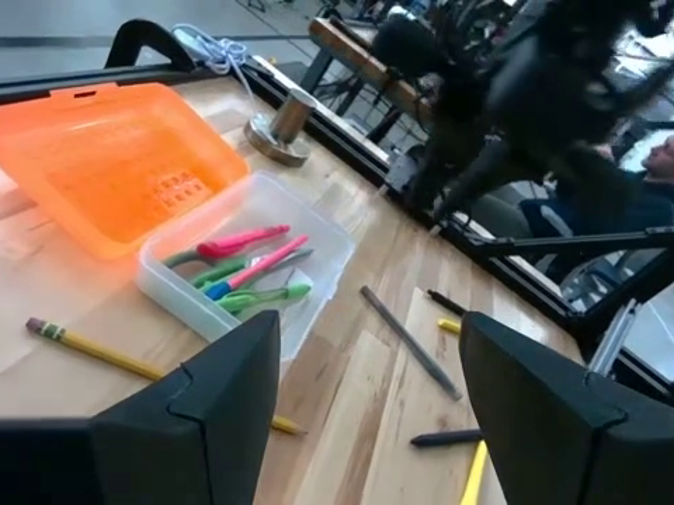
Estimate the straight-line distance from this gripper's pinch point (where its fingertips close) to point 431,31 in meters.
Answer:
0.217

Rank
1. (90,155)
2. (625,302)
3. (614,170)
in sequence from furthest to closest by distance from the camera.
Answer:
(625,302) → (90,155) → (614,170)

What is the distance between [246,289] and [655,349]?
12.278 feet

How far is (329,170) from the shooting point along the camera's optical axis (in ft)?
2.251

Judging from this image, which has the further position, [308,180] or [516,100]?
[308,180]

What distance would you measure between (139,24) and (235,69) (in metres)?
0.139

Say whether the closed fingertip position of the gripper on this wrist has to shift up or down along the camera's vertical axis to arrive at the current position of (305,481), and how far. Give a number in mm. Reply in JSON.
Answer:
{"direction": "down", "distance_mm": 130}

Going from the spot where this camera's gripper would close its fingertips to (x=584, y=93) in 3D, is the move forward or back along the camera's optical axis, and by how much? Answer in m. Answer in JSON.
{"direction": "forward", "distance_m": 0.117}

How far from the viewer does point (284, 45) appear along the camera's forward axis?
4.220 metres

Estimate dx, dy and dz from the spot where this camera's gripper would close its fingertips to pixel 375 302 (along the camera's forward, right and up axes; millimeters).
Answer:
(383, 32, -34)

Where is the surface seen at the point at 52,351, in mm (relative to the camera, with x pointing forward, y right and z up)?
(263, -166, -58)

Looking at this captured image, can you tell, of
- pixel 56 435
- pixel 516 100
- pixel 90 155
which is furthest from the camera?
pixel 90 155

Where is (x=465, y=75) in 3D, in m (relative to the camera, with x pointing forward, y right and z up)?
(0.276, 0.078, 0.108)

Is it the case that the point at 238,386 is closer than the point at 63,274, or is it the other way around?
the point at 238,386

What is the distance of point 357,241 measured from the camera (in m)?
0.575

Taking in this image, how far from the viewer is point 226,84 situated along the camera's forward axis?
698 mm

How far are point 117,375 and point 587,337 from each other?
2.419ft

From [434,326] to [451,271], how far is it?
0.162m

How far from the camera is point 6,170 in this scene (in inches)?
11.90

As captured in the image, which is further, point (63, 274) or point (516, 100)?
point (63, 274)

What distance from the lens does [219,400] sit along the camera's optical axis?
0.211ft

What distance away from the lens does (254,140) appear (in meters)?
0.601

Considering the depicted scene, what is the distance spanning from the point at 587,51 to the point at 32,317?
1.158ft

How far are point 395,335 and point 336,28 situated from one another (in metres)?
1.536

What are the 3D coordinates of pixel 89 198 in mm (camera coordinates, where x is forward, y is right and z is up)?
(351, -193, 42)

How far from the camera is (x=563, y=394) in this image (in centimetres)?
6.7

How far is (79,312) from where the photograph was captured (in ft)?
0.950
